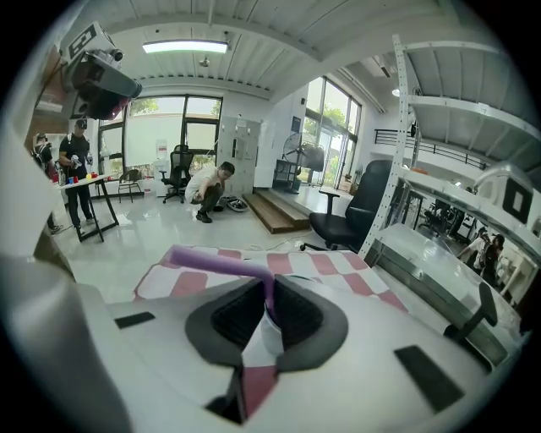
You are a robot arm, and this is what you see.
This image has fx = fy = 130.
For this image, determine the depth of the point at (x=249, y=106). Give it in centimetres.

259 cm

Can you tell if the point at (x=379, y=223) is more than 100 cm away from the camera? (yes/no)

No

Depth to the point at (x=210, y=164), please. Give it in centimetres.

314 cm

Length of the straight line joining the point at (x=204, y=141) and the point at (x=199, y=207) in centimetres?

189 cm

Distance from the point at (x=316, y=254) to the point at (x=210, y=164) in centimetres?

359 cm

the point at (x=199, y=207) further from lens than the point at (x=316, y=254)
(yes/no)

Yes

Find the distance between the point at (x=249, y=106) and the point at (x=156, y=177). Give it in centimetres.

279 cm

